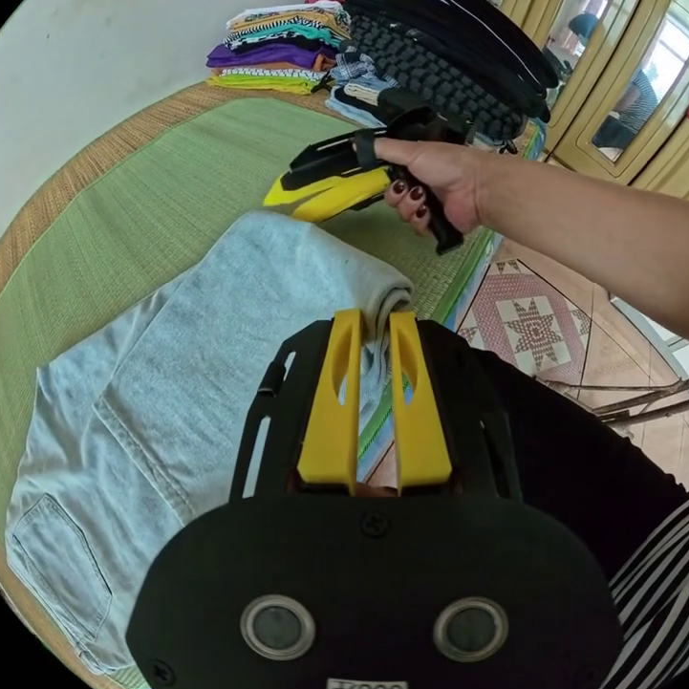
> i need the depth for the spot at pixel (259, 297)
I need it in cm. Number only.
28.6
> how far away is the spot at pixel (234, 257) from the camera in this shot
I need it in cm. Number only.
30.3
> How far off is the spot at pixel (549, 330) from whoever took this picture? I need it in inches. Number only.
37.1
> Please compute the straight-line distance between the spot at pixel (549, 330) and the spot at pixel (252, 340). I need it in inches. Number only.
46.7
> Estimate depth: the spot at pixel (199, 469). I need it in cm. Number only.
22.7
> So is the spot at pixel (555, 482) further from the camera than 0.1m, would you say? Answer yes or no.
Yes.
